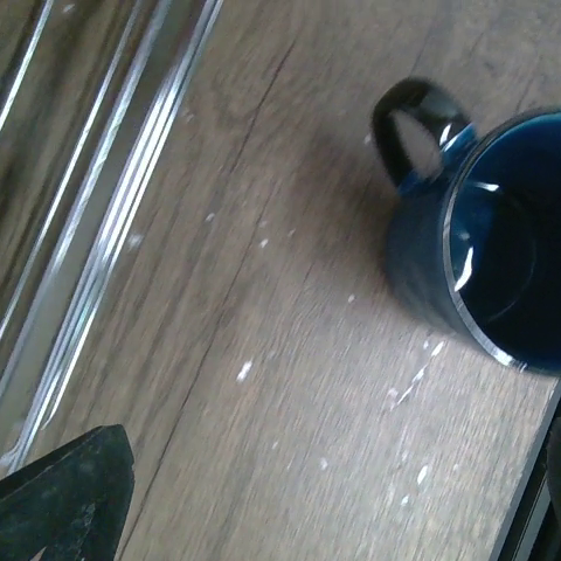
Operator: Is the closest approach of the TCP's axis to the dark blue mug located at x=540, y=248 within 5 cm? Reply YES or NO.
Robot: NO
Operator: how far ahead along the gripper direction is the dark blue mug located at x=540, y=248
Robot: 14.0 cm
Operator: Could you estimate how far the dish rack located at x=68, y=192 is from the fingertips of the gripper?
Robot: 17.7 cm
